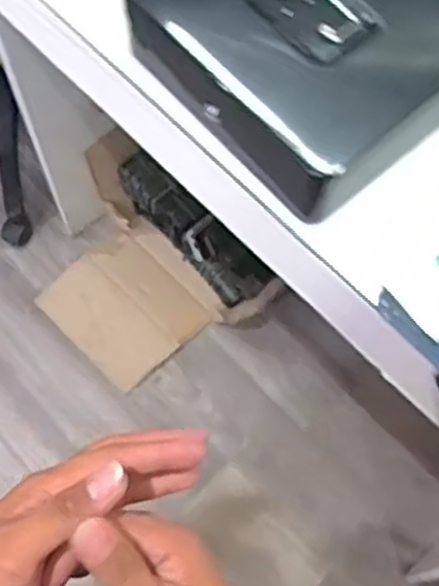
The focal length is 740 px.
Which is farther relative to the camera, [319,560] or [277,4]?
[319,560]

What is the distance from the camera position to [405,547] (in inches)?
52.45

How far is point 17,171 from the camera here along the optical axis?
5.098 feet

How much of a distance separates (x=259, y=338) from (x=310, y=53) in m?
0.799

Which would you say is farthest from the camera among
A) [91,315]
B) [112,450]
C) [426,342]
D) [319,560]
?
[91,315]

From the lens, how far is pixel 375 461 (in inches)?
55.71

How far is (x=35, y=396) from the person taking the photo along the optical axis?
1.443m

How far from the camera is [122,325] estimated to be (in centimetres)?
150.0

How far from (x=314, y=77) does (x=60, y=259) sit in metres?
0.964

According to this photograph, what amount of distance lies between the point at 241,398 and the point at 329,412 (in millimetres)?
178

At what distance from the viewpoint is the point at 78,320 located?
59.30 inches

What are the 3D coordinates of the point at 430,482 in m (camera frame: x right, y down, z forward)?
(0.404, 0.364, 1.393)

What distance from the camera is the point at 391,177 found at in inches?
30.10

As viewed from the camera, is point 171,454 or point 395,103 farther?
point 395,103

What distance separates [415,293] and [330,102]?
194mm

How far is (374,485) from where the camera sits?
1.393m

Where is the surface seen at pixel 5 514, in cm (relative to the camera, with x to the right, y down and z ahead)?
(-10.7, 11.0, 35.2)

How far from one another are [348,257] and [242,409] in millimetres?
748

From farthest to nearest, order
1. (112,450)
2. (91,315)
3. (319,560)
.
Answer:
(91,315) > (319,560) > (112,450)

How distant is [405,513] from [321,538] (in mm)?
167

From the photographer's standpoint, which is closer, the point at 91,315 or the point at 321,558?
the point at 321,558

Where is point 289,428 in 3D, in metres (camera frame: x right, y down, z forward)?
(0.137, 0.270, 1.438)

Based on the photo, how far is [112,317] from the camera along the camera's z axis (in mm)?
1505
